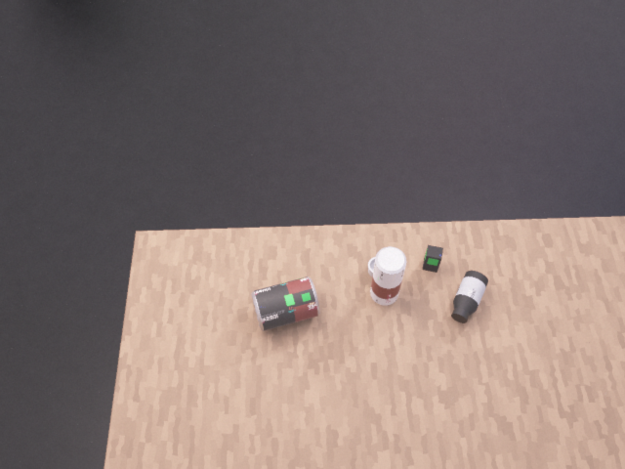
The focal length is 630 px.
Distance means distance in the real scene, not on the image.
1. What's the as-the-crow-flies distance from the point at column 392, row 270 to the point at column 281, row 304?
20 cm
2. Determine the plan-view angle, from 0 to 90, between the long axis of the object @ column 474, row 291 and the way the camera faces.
29°
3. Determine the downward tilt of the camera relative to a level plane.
59°
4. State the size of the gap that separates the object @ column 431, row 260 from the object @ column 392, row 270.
6 cm
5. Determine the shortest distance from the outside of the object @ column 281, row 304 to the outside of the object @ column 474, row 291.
24 cm
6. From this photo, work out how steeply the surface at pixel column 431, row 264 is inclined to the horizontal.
90°
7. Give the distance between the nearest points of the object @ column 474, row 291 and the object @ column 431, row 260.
5 cm
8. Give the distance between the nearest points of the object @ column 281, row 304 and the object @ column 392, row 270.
10 cm
